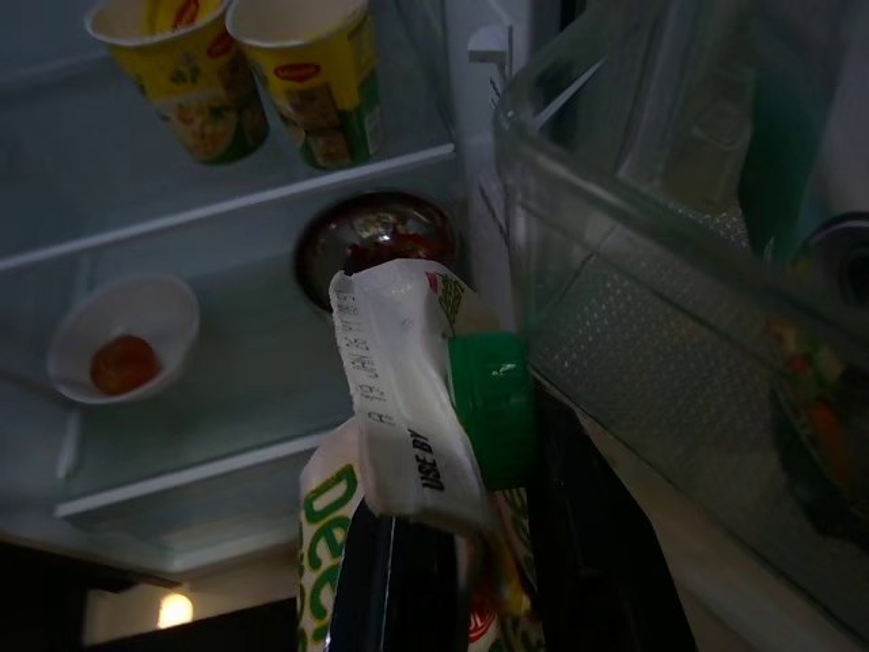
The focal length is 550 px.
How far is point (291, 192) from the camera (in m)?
0.390
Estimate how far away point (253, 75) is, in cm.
37.9
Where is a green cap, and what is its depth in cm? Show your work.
Position in the image: (490, 376)
Opposite edges: (482, 332), (508, 488)
Size in the image = sqrt((508 - 482)**2 + (488 - 332)**2) = 158 px
Physical size ~ 2.4 cm
Depth = focal length * physical size / size in the image = 550 * 2.4 / 158 = 8.4 cm
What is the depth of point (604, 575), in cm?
6.6
